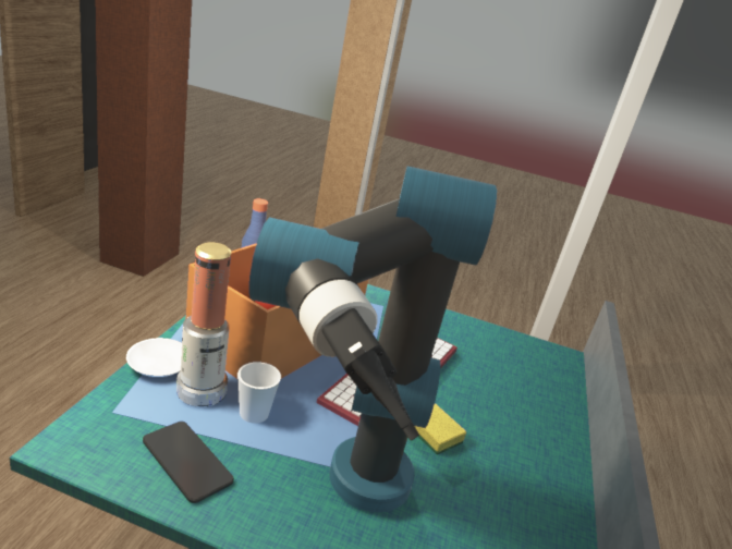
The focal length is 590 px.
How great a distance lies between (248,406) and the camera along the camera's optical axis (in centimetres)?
95.9

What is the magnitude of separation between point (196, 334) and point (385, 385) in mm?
498

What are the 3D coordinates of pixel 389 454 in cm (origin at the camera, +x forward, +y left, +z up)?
(84.7, -3.3, -25.9)

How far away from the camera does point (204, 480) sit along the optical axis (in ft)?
2.769

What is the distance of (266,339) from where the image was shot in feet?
3.286

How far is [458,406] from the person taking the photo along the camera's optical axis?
1.128 m

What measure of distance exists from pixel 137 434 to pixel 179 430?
6.3 cm

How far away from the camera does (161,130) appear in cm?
228.3

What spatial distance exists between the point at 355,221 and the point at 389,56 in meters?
2.073

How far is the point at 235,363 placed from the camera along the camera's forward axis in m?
1.060

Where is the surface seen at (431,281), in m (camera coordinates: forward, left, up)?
(0.711, -0.079, -0.009)

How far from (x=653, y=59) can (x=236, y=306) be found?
145.7 centimetres

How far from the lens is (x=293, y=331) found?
1.063m

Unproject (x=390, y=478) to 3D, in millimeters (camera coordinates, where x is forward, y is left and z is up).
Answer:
(879, -36, -304)

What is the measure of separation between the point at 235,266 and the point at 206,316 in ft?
0.835

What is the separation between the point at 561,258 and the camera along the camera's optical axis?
82.05 inches

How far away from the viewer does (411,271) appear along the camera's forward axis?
714 mm

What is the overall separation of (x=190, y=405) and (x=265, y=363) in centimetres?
14.4
